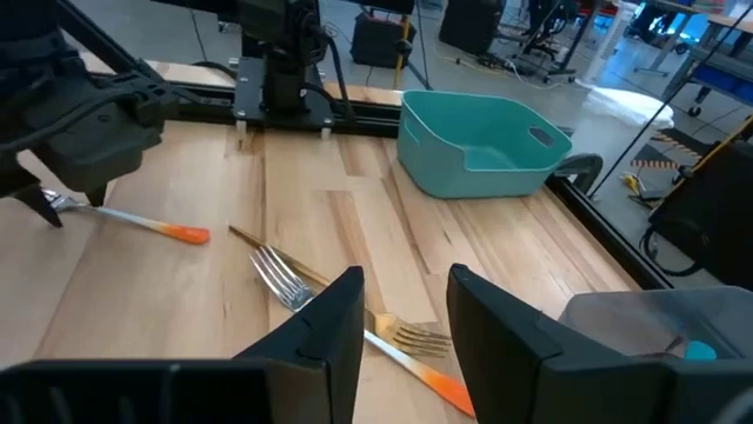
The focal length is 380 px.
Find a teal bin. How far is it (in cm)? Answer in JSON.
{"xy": [482, 148], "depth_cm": 57.6}
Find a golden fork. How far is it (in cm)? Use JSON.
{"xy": [419, 342], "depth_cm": 29.5}
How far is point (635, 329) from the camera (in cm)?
30.0
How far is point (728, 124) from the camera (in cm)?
360.5
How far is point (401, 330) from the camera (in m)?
0.298
